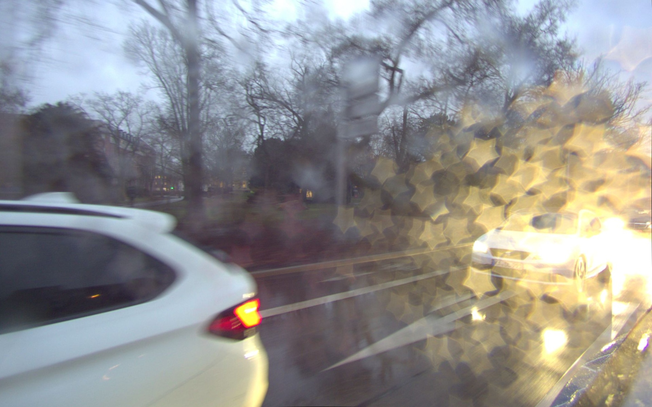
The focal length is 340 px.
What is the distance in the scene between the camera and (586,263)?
586 centimetres

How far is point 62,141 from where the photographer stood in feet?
108

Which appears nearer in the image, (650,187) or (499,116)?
(499,116)

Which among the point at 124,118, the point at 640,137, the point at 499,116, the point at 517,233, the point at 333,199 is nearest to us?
the point at 517,233

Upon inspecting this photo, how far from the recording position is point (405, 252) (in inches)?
385

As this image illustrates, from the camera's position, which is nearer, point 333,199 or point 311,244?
point 311,244

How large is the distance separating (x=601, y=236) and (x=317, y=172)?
110 feet

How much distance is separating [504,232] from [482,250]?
0.63m

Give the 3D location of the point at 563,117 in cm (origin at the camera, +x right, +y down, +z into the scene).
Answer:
(1591, -520, 2219)

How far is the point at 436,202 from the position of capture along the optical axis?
14.3 m

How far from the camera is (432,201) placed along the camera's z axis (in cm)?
1410

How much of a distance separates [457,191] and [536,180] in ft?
29.8

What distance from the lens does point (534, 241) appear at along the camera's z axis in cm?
591

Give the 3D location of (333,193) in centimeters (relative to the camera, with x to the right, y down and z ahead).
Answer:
(192, -91, 5341)

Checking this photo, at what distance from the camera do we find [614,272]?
739 centimetres

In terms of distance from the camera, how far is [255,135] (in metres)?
37.4

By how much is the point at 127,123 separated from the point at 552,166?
2567 inches

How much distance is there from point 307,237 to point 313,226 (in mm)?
574

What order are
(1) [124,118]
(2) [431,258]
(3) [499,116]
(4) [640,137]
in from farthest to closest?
(1) [124,118], (4) [640,137], (3) [499,116], (2) [431,258]

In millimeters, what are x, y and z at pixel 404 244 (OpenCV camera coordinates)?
(2713, 1390, 10986)

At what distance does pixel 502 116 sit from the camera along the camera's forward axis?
24776 millimetres

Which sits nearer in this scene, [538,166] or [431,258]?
[431,258]

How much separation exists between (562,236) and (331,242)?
16.3ft
